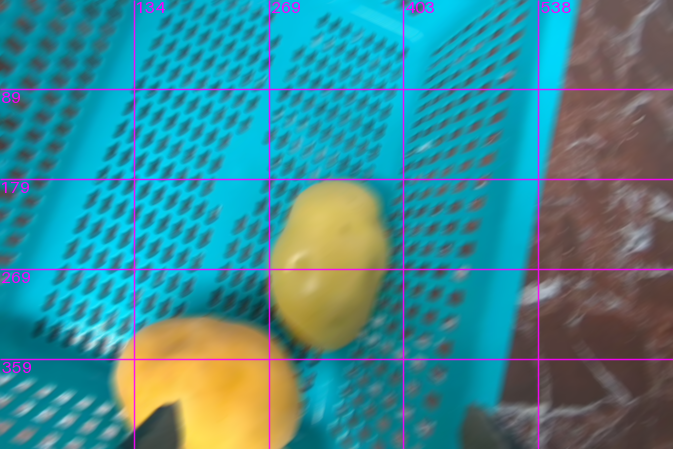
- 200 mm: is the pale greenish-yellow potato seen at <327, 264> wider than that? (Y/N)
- N
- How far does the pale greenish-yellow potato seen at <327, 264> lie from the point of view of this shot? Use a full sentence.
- The pale greenish-yellow potato seen at <327, 264> is at a depth of 178 mm.
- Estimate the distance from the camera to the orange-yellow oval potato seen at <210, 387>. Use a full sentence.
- The camera sees the orange-yellow oval potato seen at <210, 387> at a depth of 148 mm.
